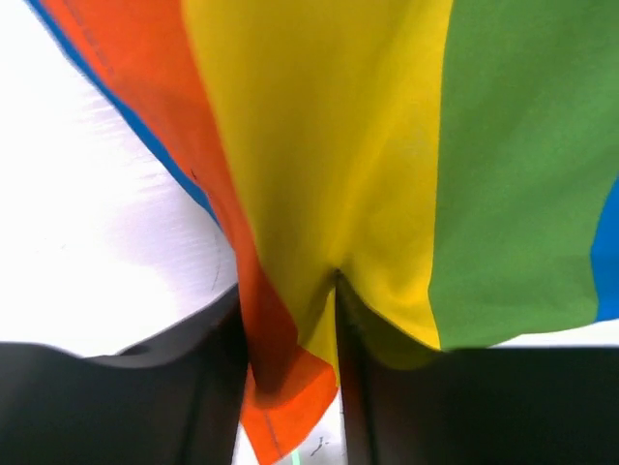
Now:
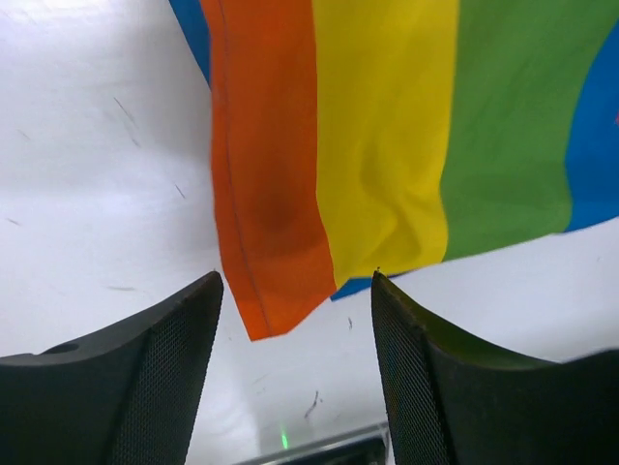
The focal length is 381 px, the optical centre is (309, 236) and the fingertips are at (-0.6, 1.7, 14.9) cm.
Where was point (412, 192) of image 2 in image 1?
[396, 300]
